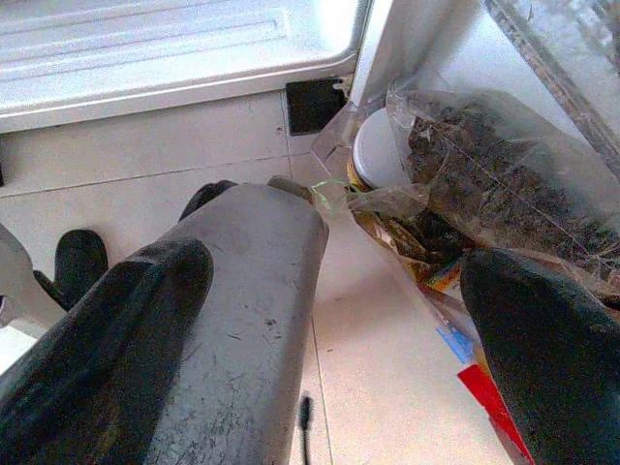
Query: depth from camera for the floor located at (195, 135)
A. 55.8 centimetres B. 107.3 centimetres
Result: A
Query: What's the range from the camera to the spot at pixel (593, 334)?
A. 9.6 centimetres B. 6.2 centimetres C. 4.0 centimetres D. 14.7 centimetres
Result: B
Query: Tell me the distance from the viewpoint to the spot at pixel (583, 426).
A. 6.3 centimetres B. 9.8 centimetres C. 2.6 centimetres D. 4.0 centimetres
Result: A
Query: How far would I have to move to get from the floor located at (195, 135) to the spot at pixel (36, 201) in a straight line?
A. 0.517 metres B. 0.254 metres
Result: B
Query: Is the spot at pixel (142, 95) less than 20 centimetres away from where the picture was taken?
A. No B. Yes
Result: A
